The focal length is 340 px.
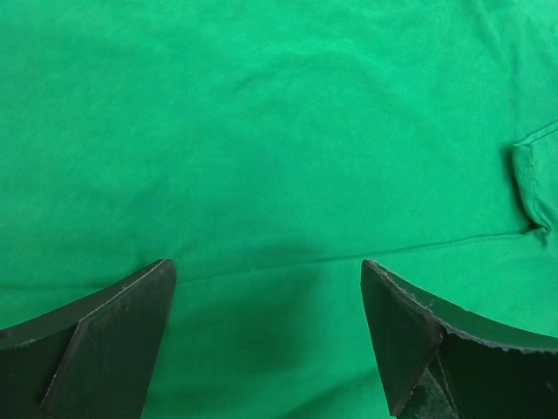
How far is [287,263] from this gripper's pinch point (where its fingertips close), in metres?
0.026

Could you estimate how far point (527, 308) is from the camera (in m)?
0.242

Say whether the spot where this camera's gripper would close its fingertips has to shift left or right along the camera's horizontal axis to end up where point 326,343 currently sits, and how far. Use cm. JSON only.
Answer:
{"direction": "right", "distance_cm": 3.0}

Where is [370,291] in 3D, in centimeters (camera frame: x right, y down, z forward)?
(3.3, 3.1, 13.2)

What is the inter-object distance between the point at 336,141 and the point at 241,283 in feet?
0.310

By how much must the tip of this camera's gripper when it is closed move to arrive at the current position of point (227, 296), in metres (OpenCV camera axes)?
(-0.019, 0.015, 0.011)

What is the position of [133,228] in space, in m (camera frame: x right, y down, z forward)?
(-0.065, 0.007, 0.147)

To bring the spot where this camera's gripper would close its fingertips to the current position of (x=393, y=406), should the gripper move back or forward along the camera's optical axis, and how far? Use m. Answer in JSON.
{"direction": "back", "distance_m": 0.043}

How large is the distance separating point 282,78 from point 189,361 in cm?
14.8

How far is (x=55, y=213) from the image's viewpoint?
136 mm

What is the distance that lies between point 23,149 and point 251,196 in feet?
0.315

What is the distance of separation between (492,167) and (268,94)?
174 mm

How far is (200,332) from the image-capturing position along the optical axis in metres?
0.153

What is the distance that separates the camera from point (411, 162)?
214 mm

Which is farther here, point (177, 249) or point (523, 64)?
point (523, 64)

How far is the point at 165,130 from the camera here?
156mm

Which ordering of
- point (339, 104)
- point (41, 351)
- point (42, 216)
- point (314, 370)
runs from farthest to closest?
point (339, 104) → point (314, 370) → point (42, 216) → point (41, 351)

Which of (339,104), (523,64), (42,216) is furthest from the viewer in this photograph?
(523,64)

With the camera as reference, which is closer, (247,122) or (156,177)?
(156,177)

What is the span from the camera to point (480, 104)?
0.248 metres

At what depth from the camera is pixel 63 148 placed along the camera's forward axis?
13.9 centimetres

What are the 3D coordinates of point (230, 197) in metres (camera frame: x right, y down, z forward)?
(-0.026, -0.007, 0.165)

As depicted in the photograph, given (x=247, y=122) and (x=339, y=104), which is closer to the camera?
(x=247, y=122)

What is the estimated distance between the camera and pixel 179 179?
0.514ft

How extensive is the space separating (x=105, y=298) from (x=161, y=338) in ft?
0.137

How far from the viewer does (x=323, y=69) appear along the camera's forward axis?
0.642ft

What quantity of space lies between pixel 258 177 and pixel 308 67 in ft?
0.237
